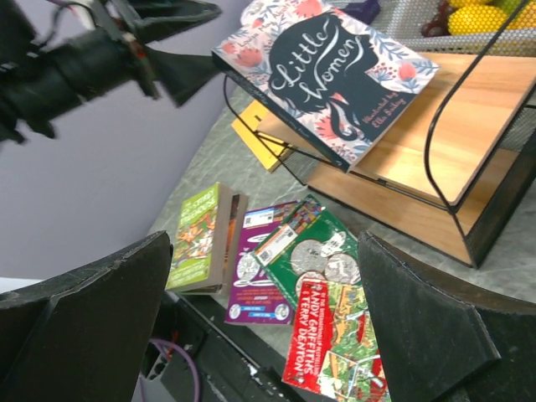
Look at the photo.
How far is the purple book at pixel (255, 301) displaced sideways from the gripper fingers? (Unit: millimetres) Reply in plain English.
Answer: Compared with the fingertips, the purple book at pixel (255, 301) sits off to the side by 25 mm left.
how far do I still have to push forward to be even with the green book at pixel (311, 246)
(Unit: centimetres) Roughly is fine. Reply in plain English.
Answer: The approach-axis offset between the TCP and the green book at pixel (311, 246) is 17 cm.
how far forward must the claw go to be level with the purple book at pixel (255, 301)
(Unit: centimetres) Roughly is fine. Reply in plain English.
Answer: Counting only the direction the gripper points, the purple book at pixel (255, 301) is ahead of the jaw tips by 12 cm.
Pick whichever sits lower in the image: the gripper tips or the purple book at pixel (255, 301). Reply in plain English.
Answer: The purple book at pixel (255, 301) is lower in the image.
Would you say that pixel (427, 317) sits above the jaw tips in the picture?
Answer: No.
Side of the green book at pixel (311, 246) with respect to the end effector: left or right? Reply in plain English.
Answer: Aligning the TCP with the green book at pixel (311, 246) requires a shift to the right.
